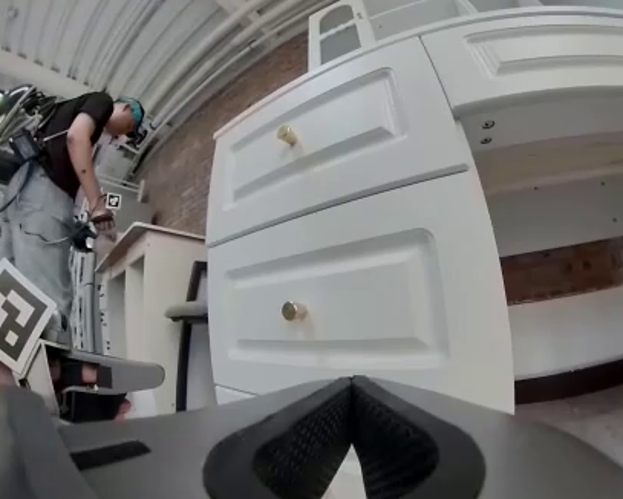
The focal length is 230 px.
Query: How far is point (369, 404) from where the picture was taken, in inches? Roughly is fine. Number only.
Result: 3
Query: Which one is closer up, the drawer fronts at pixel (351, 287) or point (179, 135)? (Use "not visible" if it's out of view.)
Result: drawer fronts at pixel (351, 287)
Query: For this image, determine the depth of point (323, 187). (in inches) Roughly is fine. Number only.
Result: 10
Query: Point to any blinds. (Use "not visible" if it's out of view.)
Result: not visible
